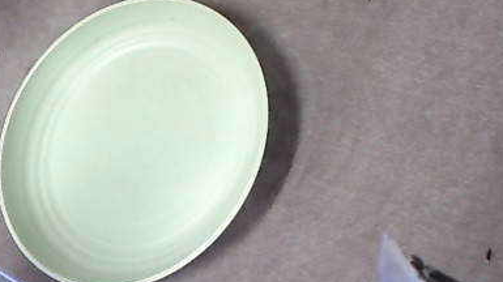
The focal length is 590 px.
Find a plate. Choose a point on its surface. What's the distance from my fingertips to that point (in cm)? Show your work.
Where the fingertips would meet: pixel (183, 263), depth ~ 13.4 cm
Plate: pixel (135, 139), depth ~ 39.8 cm
Ahead = object depth - fingertip depth = 39.8 - 13.4 = 26.4 cm
Right of the fingertips ~ -3.3 cm
Down from the fingertips ~ -3.3 cm
Total distance = sqrt(ahead**2 + right**2 + down**2) = sqrt(26.4**2 + (-3.3)**2 + (-3.3)**2) = 26.8 cm
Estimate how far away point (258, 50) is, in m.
0.39
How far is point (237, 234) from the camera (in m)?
0.35
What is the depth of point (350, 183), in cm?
33.3
